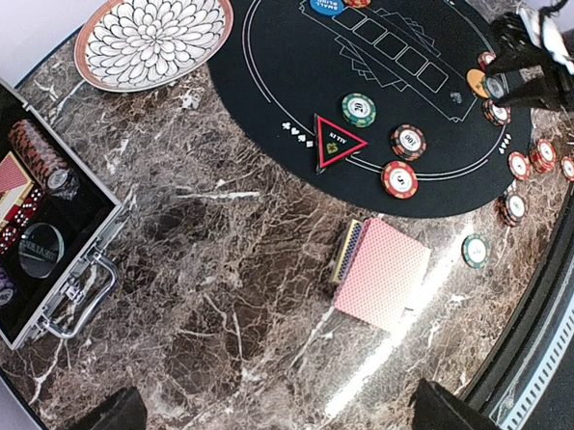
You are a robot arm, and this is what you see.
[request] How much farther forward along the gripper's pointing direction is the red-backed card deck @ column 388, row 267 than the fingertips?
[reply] 191 millimeters
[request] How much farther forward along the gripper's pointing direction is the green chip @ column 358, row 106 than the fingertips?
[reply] 313 millimeters
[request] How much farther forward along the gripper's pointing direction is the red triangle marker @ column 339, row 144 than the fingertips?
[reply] 283 millimeters
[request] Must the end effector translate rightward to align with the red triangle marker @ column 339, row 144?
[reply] Yes
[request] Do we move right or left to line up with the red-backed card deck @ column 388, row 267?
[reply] Right
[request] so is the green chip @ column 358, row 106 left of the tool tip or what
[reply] No
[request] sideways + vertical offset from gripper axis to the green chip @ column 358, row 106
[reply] Right by 94 millimeters and up by 76 millimeters
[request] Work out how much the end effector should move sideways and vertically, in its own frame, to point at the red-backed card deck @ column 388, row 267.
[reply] Right by 104 millimeters and down by 60 millimeters
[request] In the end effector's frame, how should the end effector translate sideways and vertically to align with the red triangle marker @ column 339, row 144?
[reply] Right by 67 millimeters and up by 36 millimeters
